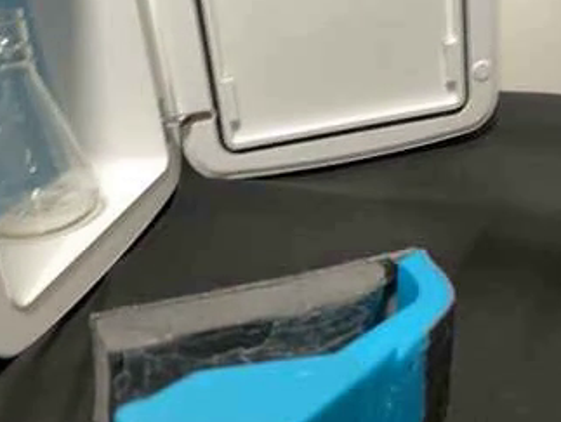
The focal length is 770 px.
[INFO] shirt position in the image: Shirt not found
[INFO] the flask depth estimate (inches): 20.0
[INFO] pixel <483, 217> camera distance (inches): 20.1
